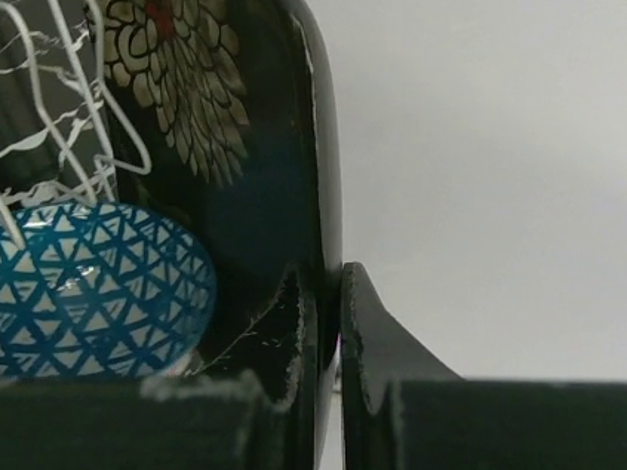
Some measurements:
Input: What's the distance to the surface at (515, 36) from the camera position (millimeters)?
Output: 333 millimeters.
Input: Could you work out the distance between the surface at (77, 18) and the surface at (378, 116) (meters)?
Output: 0.208 meters.
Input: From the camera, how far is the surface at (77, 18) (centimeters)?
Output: 32.0 centimeters.
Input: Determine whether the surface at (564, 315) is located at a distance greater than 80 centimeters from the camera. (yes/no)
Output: No.
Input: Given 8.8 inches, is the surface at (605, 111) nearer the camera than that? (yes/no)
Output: No.
